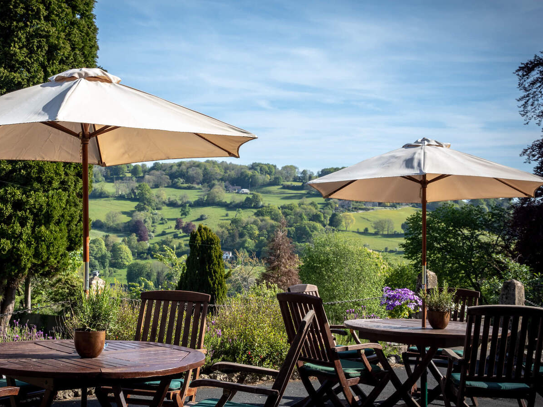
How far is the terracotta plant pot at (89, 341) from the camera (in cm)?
287.7
